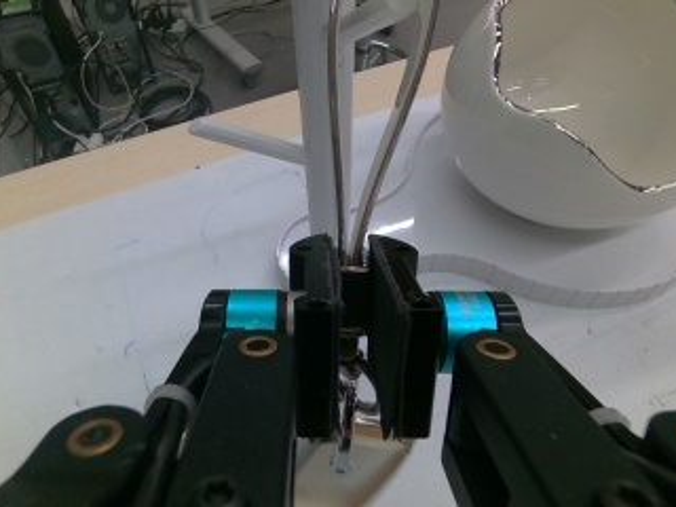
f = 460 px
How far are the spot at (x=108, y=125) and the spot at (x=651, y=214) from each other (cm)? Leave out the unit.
144.5
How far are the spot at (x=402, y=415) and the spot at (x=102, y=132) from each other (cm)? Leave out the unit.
147.2
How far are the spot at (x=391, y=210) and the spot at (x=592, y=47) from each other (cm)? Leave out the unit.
13.9
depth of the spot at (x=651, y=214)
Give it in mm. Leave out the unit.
219
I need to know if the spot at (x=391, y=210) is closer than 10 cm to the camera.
nope
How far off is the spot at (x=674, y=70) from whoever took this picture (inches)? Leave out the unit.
9.6
